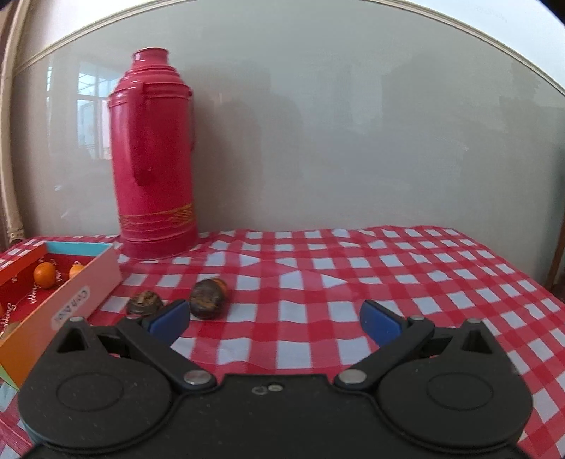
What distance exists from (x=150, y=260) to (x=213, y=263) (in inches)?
4.37

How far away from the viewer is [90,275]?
253 mm

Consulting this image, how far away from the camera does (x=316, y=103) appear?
45.5 cm

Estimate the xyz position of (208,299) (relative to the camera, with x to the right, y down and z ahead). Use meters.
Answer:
(-0.068, 0.060, 0.257)

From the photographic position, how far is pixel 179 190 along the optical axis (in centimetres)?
39.9

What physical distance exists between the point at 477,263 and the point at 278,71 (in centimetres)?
50.3

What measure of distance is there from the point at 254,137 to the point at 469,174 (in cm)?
50.8

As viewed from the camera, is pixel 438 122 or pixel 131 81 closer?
pixel 131 81

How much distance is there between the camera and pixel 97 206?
0.520m

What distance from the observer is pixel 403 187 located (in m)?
0.509

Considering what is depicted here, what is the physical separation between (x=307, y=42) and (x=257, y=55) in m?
0.104

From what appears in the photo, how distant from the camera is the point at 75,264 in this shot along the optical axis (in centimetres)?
32.2

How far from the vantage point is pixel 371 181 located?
50.6 cm

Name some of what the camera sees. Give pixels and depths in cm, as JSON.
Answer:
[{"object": "red fruit box", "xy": [93, 282], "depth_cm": 25.7}, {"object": "glossy wall", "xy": [353, 141], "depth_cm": 48.0}, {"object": "red thermos", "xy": [155, 159], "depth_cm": 34.7}]

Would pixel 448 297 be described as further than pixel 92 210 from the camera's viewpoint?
No

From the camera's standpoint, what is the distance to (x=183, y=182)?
0.406 m

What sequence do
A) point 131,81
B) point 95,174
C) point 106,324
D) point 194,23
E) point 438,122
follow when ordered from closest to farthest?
point 106,324, point 131,81, point 194,23, point 438,122, point 95,174

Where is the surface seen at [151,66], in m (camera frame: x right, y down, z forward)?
(-0.196, -0.273, 0.316)
